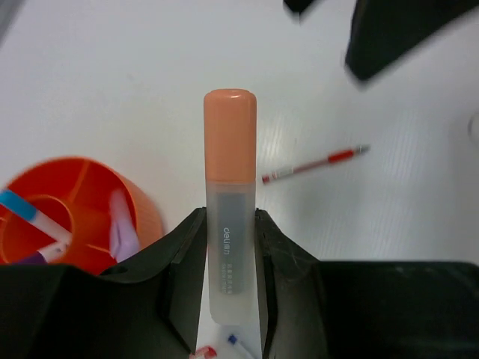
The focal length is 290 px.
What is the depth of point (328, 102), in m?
0.371
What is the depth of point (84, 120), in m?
0.386
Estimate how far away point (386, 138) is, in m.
0.354
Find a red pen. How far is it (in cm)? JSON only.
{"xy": [345, 155], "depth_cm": 35.1}
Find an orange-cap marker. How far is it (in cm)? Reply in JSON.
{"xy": [230, 108], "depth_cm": 12.4}
